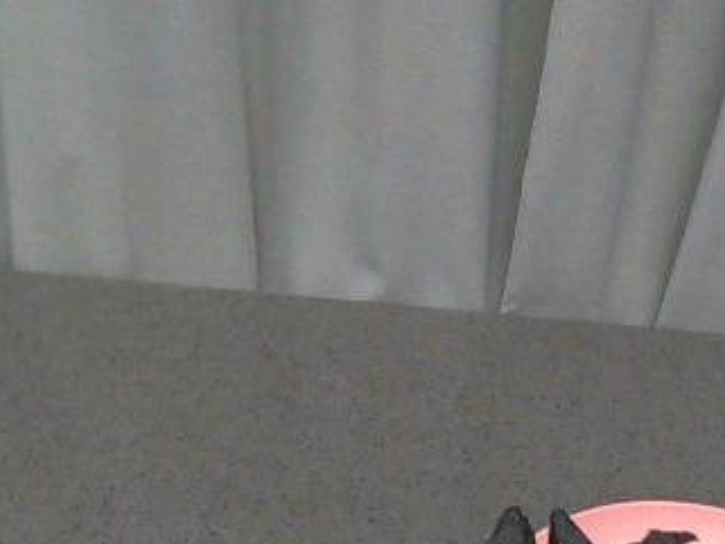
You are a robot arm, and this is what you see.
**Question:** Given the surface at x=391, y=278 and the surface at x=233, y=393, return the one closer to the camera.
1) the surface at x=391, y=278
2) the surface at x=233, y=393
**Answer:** 2)

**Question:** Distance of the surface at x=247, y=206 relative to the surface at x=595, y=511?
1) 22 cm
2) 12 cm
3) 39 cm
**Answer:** 3)

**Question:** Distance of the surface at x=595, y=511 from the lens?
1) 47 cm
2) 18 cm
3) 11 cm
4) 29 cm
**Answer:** 1)

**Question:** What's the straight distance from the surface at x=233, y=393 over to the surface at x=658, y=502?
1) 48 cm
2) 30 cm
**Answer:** 2)

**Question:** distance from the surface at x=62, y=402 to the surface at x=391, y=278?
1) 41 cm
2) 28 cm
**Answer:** 2)

